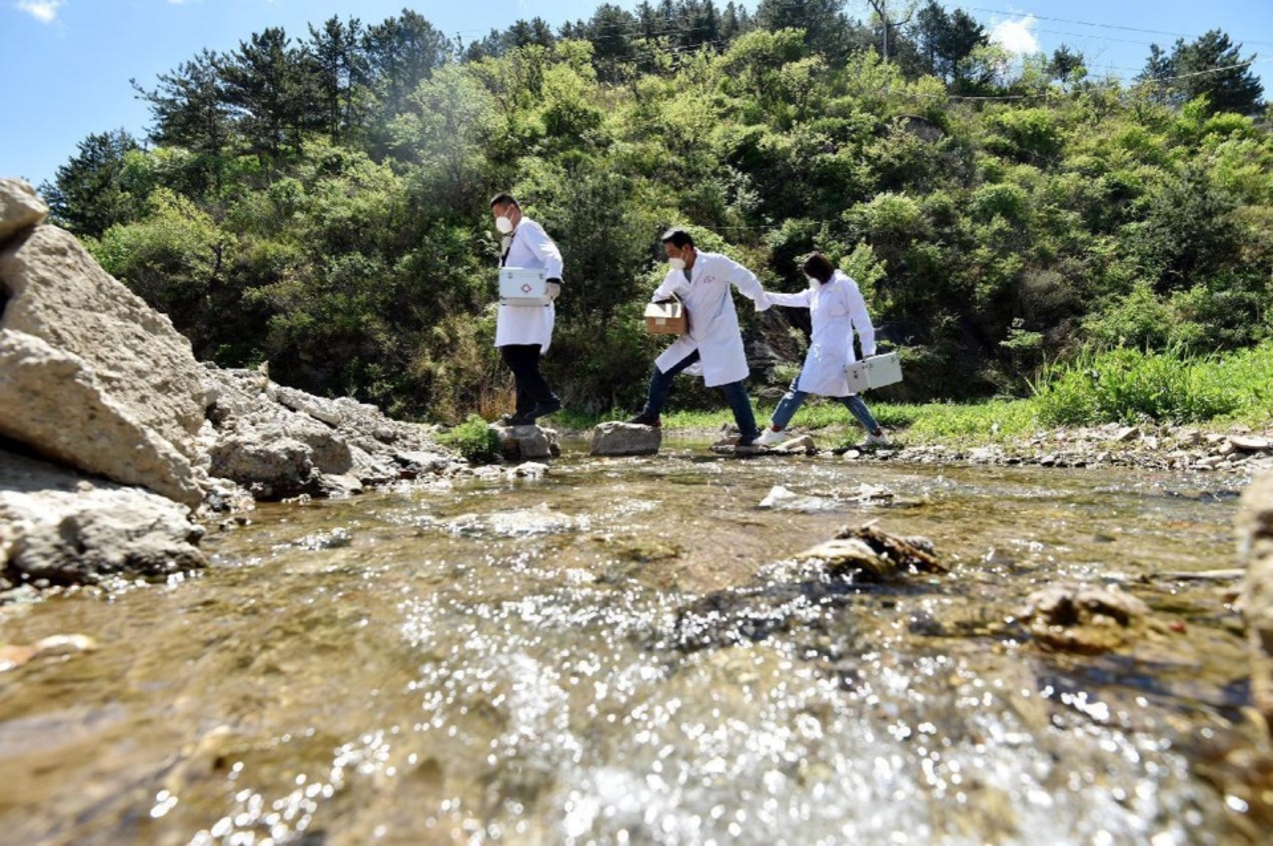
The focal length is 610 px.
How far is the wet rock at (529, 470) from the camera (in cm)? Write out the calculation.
Edge pixels: (511, 469), (547, 472)
Real size: about 32.9 cm
Apparent size = sqrt((547 - 511)^2 + (472 - 469)^2) = 36 px
Depth = focal length * real size / apparent size = 610 * 32.9 / 36 = 557.5 cm
